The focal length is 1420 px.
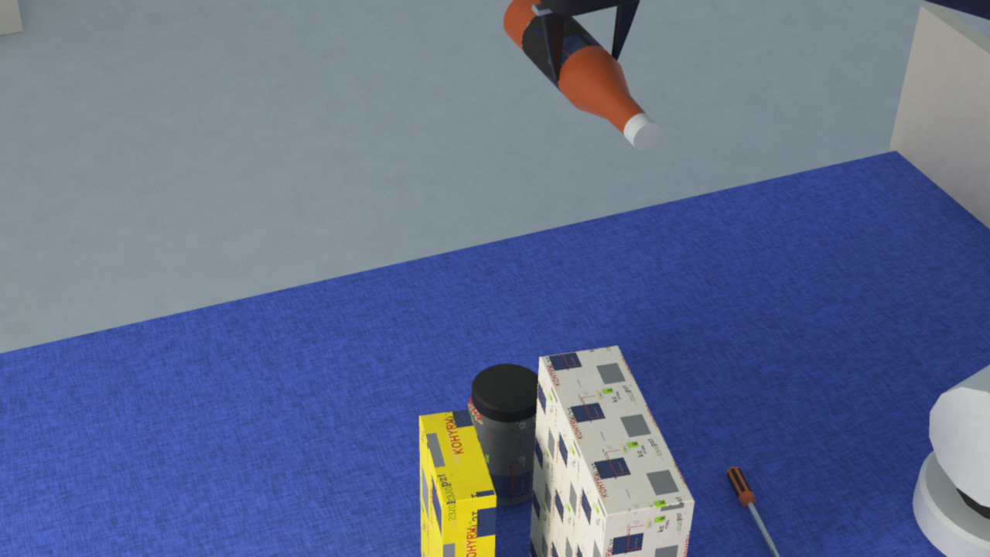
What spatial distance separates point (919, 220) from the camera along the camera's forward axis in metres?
1.50

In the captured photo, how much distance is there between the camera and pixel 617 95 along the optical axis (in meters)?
1.34

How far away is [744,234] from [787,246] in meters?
0.05

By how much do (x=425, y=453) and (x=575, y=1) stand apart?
48.6 cm

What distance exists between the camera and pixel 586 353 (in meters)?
1.00

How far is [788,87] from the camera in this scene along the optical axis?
3.45 meters

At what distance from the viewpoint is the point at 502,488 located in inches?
45.04

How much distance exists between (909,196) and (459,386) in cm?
57.8

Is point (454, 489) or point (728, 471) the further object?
point (728, 471)

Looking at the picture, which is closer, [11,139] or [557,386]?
[557,386]

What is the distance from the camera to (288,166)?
3.12 m

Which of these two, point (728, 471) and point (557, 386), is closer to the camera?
point (557, 386)

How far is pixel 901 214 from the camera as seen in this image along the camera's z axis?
59.58 inches

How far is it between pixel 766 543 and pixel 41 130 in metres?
2.50

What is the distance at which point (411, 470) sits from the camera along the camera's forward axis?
1193mm

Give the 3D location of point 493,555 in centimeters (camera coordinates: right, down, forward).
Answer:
(-0.1, 19.3, 99.2)

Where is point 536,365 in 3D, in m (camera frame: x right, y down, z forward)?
(0.038, 0.080, 1.305)
